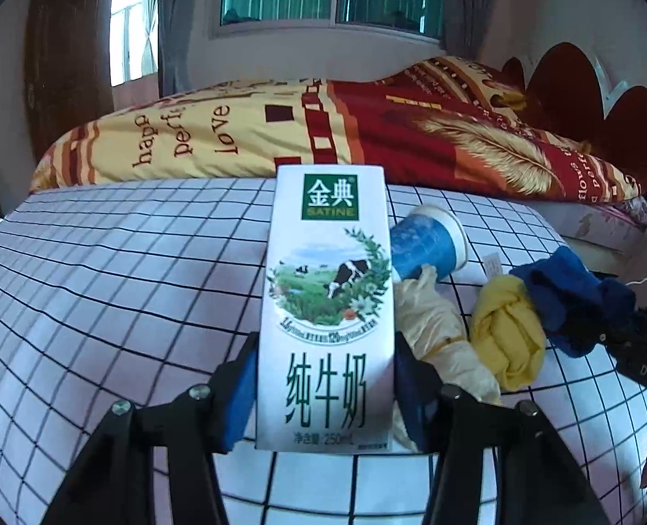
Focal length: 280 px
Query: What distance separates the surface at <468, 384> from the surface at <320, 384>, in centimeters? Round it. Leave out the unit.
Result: 8
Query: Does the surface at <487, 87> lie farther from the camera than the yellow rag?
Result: Yes.
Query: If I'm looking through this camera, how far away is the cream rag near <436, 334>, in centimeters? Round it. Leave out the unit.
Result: 14
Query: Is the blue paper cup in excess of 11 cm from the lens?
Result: Yes.
